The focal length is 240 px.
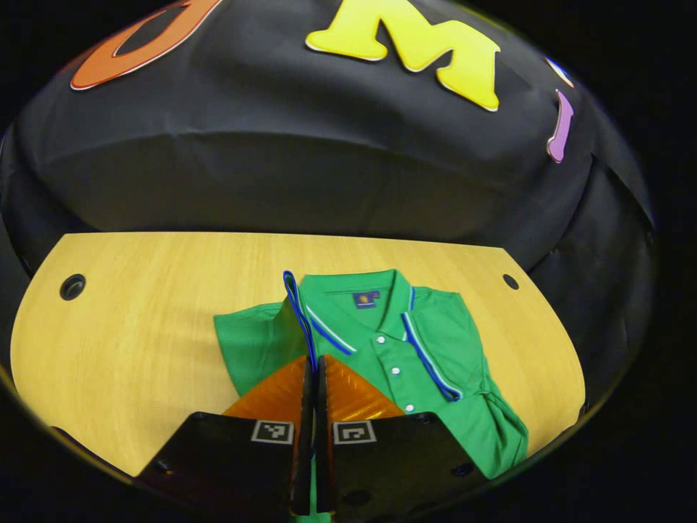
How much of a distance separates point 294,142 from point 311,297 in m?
0.22

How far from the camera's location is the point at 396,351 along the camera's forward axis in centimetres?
22.8

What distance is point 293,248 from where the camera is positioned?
0.33 metres

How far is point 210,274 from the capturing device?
24.9 cm

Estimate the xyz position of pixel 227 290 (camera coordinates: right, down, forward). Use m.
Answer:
(-0.138, 0.038, 0.238)

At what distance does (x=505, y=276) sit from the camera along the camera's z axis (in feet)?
1.45

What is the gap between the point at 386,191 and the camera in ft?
1.14

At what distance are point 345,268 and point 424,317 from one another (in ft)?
0.43

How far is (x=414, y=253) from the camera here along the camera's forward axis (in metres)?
0.40

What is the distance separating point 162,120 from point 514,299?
0.67 m

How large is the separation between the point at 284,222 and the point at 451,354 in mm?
313

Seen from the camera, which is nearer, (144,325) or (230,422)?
(230,422)

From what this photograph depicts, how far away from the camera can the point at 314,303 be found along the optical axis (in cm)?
25.4

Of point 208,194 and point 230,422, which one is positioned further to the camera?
point 208,194

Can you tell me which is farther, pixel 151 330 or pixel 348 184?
pixel 348 184

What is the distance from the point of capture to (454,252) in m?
0.45

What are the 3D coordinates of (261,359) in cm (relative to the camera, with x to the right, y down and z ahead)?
(-7.7, 10.3, 18.4)
